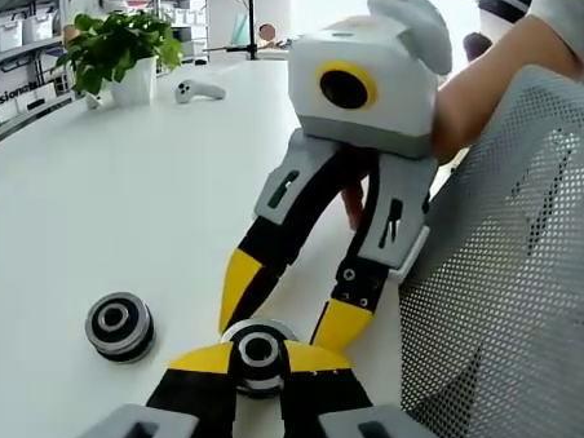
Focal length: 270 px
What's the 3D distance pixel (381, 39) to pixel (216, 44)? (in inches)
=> 212.9 in
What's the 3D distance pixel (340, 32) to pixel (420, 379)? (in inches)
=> 7.9 in
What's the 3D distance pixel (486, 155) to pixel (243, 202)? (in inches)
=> 8.3 in
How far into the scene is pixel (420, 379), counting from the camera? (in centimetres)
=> 14.2 cm
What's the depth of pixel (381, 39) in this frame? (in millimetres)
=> 90 mm
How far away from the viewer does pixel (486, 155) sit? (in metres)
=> 0.156 m
